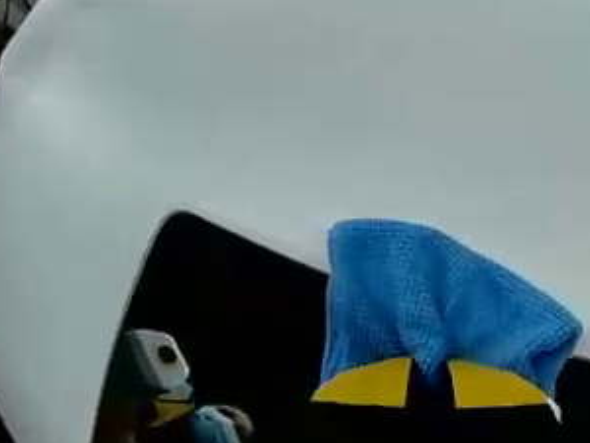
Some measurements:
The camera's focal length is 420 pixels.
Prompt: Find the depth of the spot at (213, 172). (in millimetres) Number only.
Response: 203

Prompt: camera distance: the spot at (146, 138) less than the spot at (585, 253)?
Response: no

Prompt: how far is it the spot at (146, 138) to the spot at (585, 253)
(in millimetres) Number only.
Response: 233

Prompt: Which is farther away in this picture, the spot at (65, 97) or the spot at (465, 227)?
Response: spot at (65, 97)

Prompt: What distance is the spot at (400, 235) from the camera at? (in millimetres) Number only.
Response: 129

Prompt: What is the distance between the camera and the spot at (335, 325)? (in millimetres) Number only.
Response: 133

